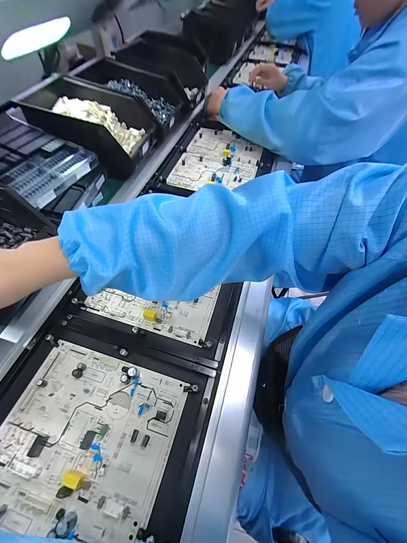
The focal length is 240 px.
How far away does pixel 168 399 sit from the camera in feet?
1.004

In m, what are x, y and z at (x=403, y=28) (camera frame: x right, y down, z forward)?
(0.363, -0.440, 0.427)

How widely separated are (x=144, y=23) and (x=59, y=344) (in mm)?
1093

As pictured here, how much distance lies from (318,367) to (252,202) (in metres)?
0.204

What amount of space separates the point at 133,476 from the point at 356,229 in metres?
0.341

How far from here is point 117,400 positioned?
30.2 centimetres

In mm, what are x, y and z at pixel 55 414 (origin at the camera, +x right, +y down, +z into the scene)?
(-183, 176, 290)

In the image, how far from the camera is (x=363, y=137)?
53.2cm

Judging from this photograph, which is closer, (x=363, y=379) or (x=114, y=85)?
(x=363, y=379)

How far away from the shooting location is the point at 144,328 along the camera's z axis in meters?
0.358

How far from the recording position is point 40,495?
0.820 feet

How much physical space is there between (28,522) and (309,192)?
17.05 inches

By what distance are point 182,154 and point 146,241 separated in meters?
0.451

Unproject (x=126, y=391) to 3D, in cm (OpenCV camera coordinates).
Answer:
(-10.1, 15.7, 30.9)

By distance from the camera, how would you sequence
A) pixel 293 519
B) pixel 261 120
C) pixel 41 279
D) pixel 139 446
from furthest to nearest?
pixel 261 120 > pixel 293 519 > pixel 139 446 > pixel 41 279

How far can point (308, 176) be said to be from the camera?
0.628 meters

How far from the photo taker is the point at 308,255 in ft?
0.805

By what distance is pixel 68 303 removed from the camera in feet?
1.183

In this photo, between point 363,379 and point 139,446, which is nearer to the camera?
point 363,379

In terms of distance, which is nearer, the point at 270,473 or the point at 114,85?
the point at 270,473

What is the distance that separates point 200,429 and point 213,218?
0.257 metres

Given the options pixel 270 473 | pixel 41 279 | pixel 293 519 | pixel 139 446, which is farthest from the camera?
pixel 270 473

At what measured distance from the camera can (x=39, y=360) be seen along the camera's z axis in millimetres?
325
